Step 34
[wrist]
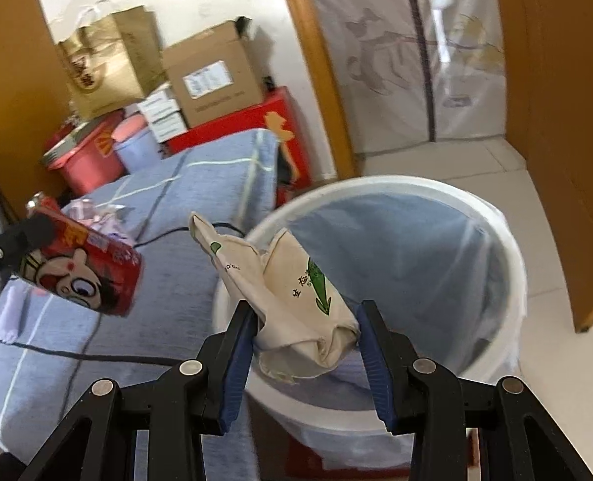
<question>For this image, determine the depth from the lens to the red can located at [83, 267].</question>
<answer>roughly 143 mm</answer>
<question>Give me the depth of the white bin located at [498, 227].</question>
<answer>roughly 205 mm</answer>
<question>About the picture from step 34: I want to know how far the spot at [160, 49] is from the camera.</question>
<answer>roughly 819 mm</answer>
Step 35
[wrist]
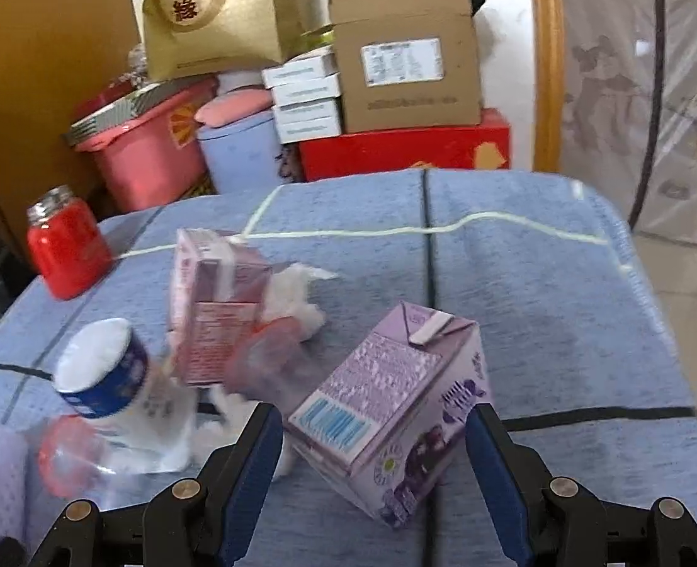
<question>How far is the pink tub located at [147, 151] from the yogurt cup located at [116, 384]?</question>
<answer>roughly 659 mm</answer>
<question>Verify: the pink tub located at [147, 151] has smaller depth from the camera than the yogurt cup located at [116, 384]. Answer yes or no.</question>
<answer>no</answer>
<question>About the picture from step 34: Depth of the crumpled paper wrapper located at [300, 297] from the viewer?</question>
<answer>roughly 114 mm</answer>
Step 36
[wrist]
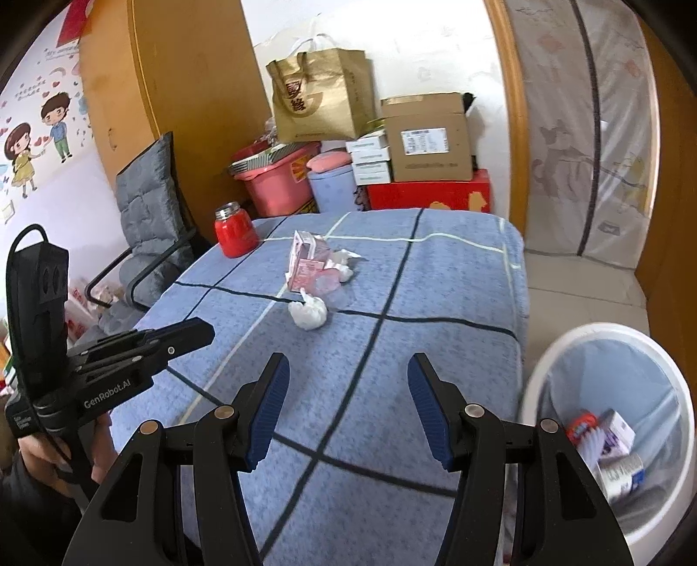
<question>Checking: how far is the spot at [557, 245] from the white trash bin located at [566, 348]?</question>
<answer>roughly 1190 mm</answer>
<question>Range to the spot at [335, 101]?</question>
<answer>roughly 632 mm</answer>
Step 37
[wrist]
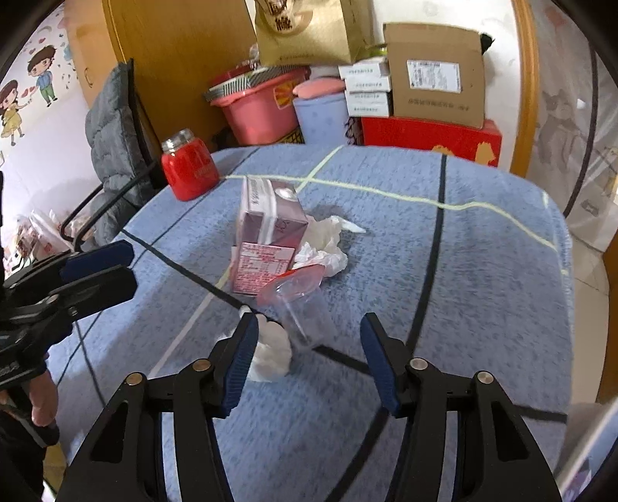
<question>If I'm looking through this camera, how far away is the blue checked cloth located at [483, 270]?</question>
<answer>roughly 141 mm</answer>
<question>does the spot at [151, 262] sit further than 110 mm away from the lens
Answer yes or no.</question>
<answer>yes</answer>
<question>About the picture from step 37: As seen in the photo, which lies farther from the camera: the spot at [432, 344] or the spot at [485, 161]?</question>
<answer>the spot at [485, 161]</answer>
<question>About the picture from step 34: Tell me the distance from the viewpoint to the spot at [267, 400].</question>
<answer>roughly 167 mm</answer>
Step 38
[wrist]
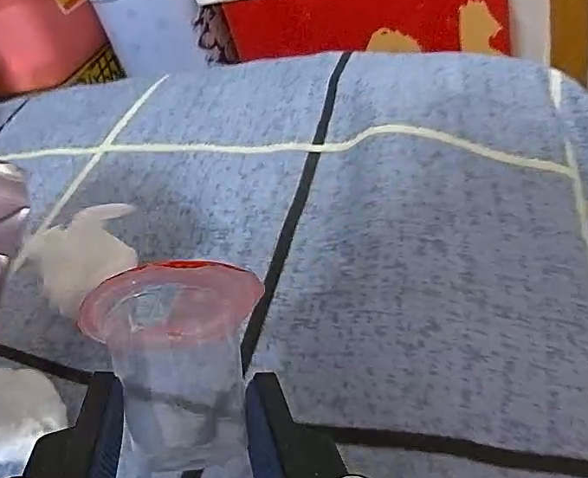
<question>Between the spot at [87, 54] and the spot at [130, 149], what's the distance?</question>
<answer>roughly 551 mm</answer>
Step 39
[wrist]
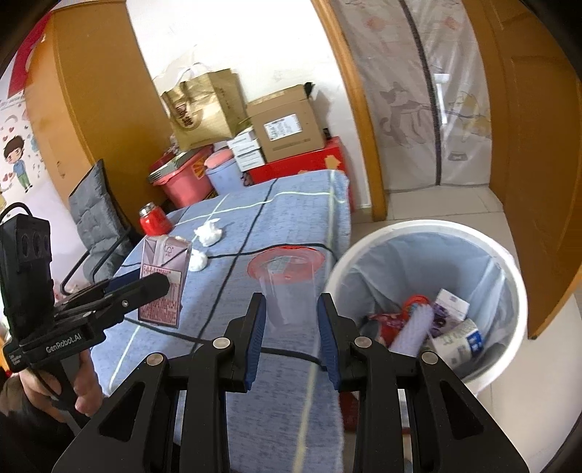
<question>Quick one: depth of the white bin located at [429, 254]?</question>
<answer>roughly 282 mm</answer>
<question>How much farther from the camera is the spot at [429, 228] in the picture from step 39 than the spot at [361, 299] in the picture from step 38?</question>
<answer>57 mm</answer>
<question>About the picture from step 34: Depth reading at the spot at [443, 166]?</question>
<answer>roughly 1153 mm</answer>
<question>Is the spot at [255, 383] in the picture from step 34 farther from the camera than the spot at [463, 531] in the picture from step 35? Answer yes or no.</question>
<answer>yes</answer>
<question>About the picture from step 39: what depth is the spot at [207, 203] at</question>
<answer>roughly 638 mm</answer>
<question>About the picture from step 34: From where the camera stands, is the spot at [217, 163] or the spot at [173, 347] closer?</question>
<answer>the spot at [173, 347]</answer>
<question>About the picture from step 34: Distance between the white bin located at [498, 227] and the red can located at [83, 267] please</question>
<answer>roughly 290 mm</answer>
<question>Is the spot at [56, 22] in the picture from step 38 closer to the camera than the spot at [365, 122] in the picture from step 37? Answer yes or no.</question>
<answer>no</answer>
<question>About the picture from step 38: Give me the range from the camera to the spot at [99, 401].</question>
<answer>roughly 100 mm</answer>
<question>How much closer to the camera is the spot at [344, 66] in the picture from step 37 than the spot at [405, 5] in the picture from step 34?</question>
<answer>400 mm</answer>
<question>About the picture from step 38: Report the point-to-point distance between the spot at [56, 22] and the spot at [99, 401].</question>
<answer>roughly 793 mm</answer>
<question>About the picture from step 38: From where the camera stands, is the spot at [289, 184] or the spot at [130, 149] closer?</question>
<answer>the spot at [289, 184]</answer>
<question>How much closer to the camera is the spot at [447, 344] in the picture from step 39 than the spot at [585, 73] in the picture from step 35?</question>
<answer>625 mm</answer>
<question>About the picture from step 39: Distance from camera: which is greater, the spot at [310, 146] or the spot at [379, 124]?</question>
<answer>the spot at [379, 124]</answer>
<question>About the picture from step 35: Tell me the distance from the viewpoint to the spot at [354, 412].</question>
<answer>roughly 115 mm</answer>
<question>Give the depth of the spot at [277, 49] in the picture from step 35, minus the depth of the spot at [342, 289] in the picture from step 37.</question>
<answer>411 mm</answer>
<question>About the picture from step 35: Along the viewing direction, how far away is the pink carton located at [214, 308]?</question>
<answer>roughly 171 mm</answer>
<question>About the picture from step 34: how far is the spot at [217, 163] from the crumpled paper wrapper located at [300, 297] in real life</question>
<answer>roughly 392 mm</answer>
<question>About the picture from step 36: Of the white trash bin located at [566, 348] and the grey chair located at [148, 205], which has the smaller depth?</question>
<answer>the white trash bin</answer>
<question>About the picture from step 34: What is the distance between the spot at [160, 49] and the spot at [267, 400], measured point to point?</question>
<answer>roughly 1091 mm</answer>
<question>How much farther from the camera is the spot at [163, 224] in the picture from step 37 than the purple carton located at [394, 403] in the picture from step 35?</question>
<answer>185 mm</answer>
